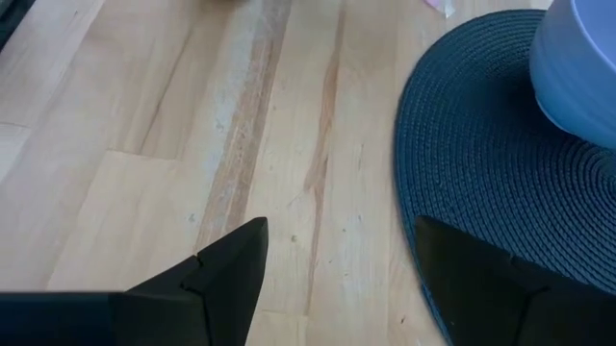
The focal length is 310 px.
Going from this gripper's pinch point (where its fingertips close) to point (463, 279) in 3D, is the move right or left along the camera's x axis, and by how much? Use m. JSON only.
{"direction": "right", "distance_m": 0.028}

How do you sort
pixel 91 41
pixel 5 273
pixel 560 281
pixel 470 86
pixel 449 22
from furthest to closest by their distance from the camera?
pixel 449 22 > pixel 470 86 > pixel 91 41 > pixel 5 273 > pixel 560 281

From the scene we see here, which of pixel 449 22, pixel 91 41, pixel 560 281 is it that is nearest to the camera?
pixel 560 281

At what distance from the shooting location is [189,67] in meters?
0.227

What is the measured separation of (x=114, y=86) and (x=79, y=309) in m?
0.221

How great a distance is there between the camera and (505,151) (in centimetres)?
23.6

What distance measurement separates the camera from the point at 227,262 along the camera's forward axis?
7.0 cm

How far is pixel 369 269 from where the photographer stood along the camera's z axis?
0.190 m

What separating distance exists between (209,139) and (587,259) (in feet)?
0.887

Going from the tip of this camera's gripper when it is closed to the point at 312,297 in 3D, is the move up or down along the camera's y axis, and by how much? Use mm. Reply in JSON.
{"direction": "down", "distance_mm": 53}

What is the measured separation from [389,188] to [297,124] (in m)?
0.078

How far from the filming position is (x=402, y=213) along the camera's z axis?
0.206 metres

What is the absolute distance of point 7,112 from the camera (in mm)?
194

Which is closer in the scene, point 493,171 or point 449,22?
point 493,171

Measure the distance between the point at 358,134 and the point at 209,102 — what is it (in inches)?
4.26

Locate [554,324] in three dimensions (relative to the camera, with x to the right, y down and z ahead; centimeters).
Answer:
(4.1, 2.5, 5.2)

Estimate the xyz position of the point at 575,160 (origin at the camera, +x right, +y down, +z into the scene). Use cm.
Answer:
(20.8, -1.1, 24.2)

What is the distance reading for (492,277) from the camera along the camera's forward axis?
0.066 m

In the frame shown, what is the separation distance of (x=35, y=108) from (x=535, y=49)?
345 millimetres

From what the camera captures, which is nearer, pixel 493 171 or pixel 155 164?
pixel 155 164

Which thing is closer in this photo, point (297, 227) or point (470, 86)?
point (297, 227)

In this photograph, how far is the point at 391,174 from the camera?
21.7 centimetres

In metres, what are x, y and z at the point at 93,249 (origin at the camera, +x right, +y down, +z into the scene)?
(-0.121, 0.042, 0.173)

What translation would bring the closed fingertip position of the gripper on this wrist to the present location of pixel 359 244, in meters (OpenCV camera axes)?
(0.020, 0.026, 0.086)

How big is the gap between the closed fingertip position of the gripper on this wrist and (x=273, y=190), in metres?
0.098

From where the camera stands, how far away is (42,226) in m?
0.173

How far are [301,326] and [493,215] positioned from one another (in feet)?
0.488
